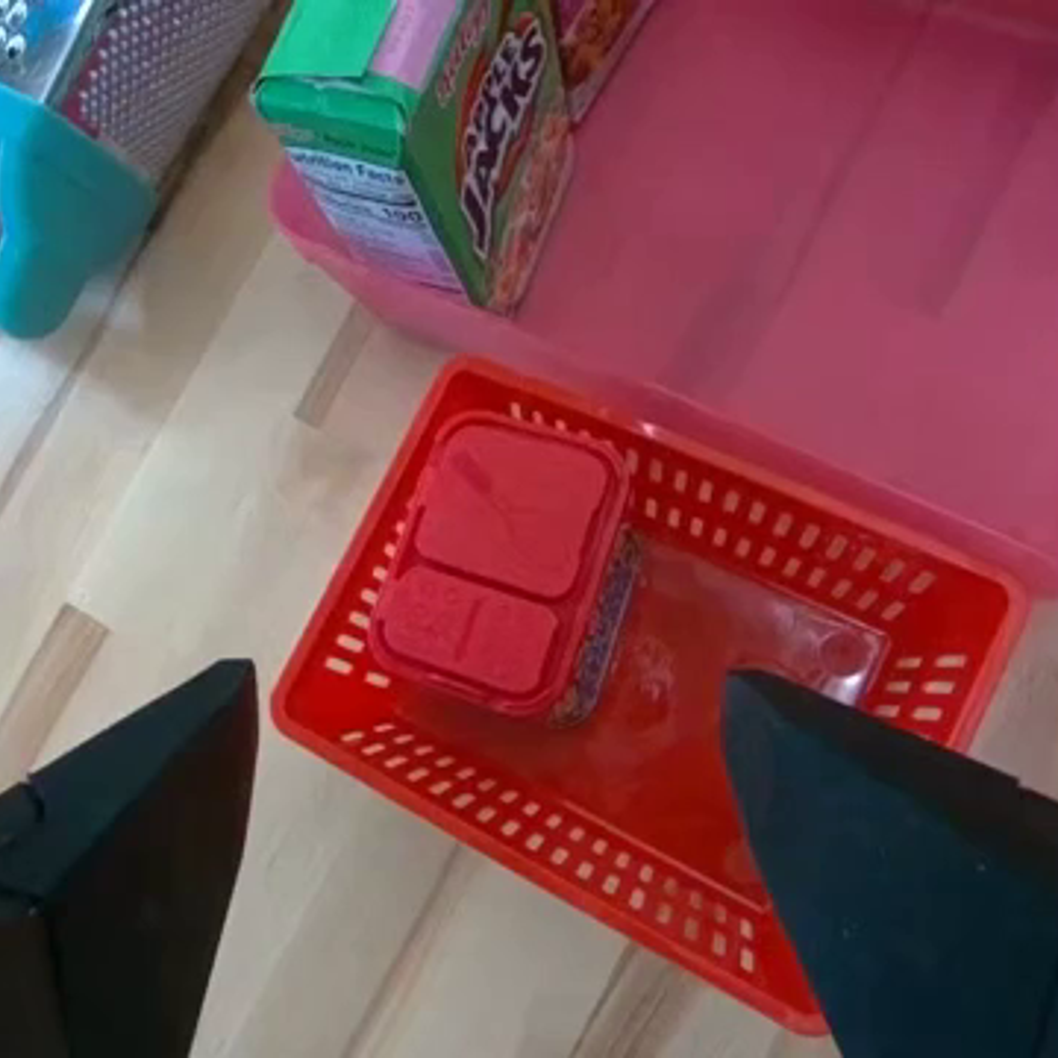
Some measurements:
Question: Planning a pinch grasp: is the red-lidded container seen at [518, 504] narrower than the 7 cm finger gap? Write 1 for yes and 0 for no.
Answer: 1

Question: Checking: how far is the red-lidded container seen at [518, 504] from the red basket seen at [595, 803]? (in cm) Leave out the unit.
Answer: 10.9

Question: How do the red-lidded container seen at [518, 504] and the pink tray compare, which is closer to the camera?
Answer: red-lidded container

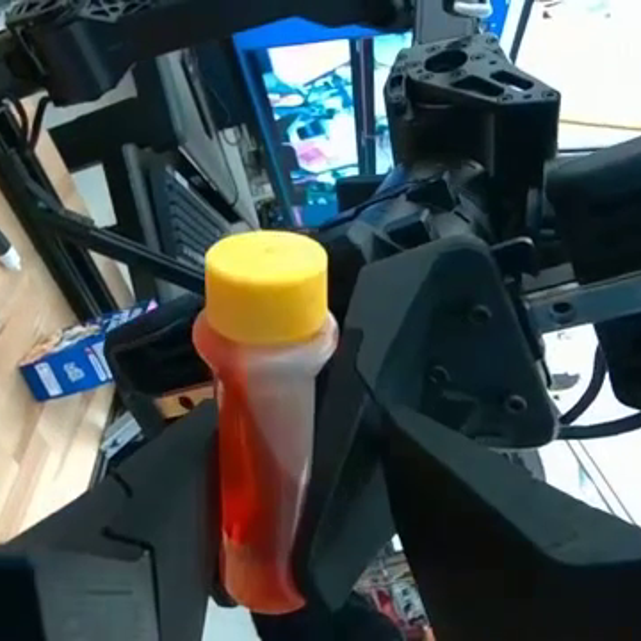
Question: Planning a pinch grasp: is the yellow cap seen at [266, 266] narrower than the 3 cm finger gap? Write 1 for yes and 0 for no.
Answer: 1

